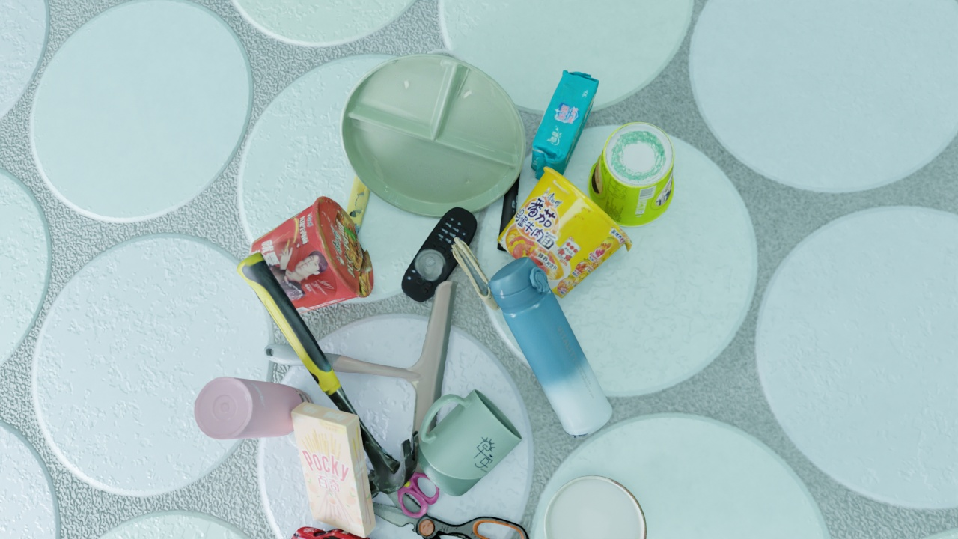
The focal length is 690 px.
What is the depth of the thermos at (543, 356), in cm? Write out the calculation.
Edges: (508, 263), (592, 433)
Actual size parallel to the image plane ≈ 21.7 cm
Size in the image = √((592 − 508)² + (433 − 263)²) = 190 px
Depth = focal length × actual size / size in the image = 690 × 21.7 / 190 = 78.8 cm
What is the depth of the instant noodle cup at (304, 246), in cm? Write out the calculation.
Edges: (307, 206), (367, 296)
Actual size parallel to the image plane ≈ 13.6 cm
Size in the image = √((367 − 307)² + (296 − 206)²) = 108 px
Depth = focal length × actual size / size in the image = 690 × 13.6 / 108 = 86.9 cm
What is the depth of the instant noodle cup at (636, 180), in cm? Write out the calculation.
Edges: (631, 122), (631, 226)
Actual size parallel to the image plane ≈ 12.7 cm
Size in the image = 226 − 122 = 104 px
Depth = focal length × actual size / size in the image = 690 × 12.7 / 104 = 84.3 cm
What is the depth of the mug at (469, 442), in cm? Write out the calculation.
Edges: (424, 473), (495, 405)
Actual size parallel to the image plane ≈ 11.6 cm
Size in the image = √((495 − 424)² + (473 − 405)²) = 98 px
Depth = focal length × actual size / size in the image = 690 × 11.6 / 98 = 81.7 cm
